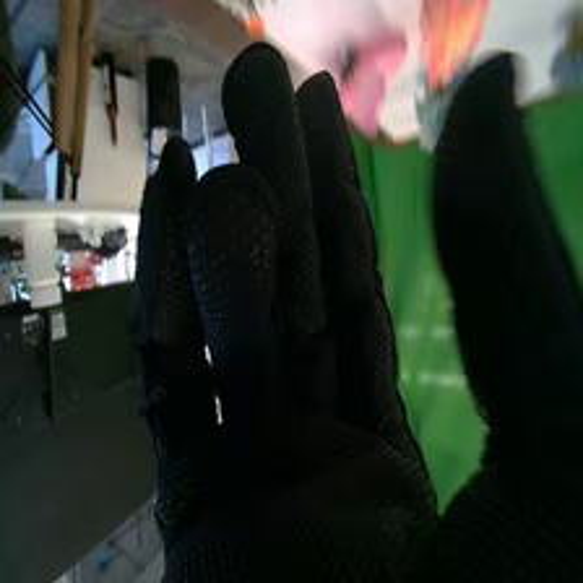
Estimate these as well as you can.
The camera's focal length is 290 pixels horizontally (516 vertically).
Where along the depth axis is pixel column 422, row 240, counting from the camera? Give it in mm.

1241 millimeters

Estimate depth: pixel column 113, row 422. Give it in mm.

765 millimeters

please estimate depth for pixel column 19, row 347
Give it in mm.

624 millimeters

Camera-to-pixel column 79, row 269 range? Give it in mm.

723 millimeters

From this vantage point, how far off is pixel column 201, row 71? Give it in mm.

2202 millimeters

What distance separates pixel column 113, row 422 from pixel column 456, row 448? Give it in mm.

1260 millimeters

